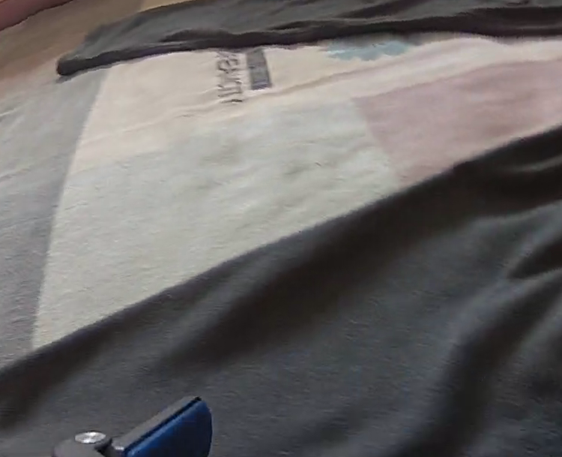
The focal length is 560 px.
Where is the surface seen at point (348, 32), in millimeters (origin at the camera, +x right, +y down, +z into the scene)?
(45, -145, 396)

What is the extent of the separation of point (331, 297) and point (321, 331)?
0.015 meters

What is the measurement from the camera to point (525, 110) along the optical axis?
26.3cm

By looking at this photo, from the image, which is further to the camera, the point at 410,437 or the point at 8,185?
the point at 8,185

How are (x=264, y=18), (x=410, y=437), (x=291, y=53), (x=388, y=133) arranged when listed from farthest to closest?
1. (x=264, y=18)
2. (x=291, y=53)
3. (x=388, y=133)
4. (x=410, y=437)

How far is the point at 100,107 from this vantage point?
0.395 meters

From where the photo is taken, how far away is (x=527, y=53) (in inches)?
12.46

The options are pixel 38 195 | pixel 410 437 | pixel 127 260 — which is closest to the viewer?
pixel 410 437

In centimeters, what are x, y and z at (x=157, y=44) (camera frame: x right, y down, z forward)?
(-11.2, -15.9, 46.5)

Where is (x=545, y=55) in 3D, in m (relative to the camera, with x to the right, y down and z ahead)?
(0.159, -0.111, 0.309)

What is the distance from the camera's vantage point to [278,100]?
0.334m

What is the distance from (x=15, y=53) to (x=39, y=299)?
54.0 cm

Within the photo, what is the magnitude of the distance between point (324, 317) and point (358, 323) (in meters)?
0.012

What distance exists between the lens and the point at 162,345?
195 millimetres

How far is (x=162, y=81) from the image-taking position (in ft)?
1.321

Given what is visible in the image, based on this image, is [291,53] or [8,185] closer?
[8,185]

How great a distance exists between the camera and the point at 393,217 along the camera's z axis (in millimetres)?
210

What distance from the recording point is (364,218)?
210mm

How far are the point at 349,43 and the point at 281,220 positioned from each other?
7.91 inches

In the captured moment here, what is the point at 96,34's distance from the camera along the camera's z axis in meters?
0.548

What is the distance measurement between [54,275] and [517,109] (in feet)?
0.804

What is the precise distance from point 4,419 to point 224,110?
217 millimetres

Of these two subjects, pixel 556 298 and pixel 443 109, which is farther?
pixel 443 109
